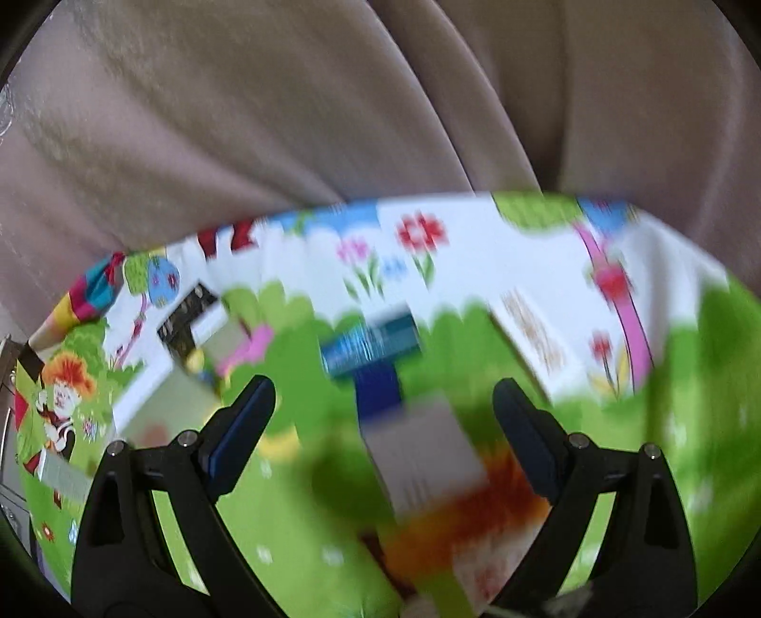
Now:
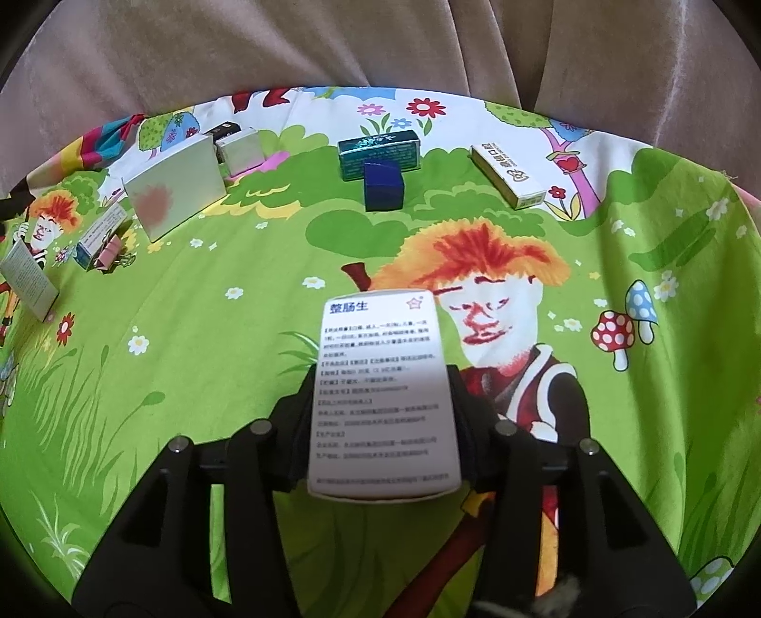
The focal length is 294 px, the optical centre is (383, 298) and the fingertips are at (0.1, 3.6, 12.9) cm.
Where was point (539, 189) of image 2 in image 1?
[579, 374]
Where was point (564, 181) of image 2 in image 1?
[609, 319]
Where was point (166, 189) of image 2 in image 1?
[161, 425]
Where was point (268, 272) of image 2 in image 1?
[290, 538]
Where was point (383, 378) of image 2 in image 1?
out of view
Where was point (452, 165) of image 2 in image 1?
[466, 336]
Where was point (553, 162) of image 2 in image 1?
[592, 283]
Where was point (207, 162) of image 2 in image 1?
[186, 388]
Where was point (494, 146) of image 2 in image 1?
[517, 299]
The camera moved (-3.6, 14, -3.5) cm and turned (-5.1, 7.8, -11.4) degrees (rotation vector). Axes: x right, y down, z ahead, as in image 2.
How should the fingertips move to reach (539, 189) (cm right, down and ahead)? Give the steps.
In image 1: (579, 374)
Lens distortion: too large to triangulate
Depth ≈ 19.8 cm
Right of the camera ≈ 12.4 cm
Down from the camera ≈ -8.7 cm
From the fingertips = (right, down, depth) − fingertips = (12.4, -8.7, 19.8) − (0.1, 3.6, 12.9) = (12.3, -12.3, 6.9) cm
Would closing now pinch that exact spot? no
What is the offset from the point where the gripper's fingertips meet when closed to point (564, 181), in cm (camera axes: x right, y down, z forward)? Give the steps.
In image 1: (609, 319)
Lens distortion: too large to triangulate
Depth ≈ 22.1 cm
Right of the camera ≈ 17.0 cm
Down from the camera ≈ -11.0 cm
From the fingertips = (right, down, depth) − fingertips = (17.0, -11.0, 22.1) − (0.1, 3.6, 12.9) = (16.9, -14.6, 9.2) cm
Would closing now pinch that exact spot? no
